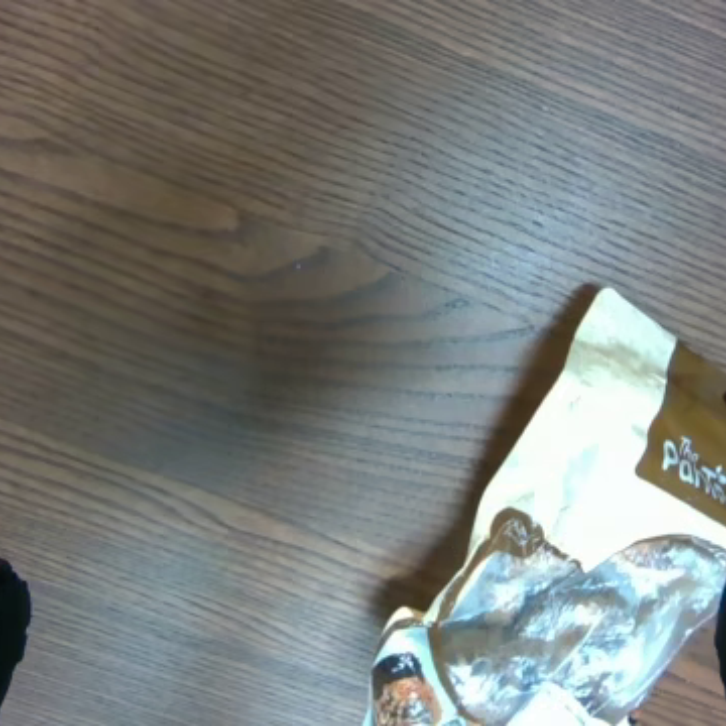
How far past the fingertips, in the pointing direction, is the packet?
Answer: 14.7 centimetres.
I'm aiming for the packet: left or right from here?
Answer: Right.
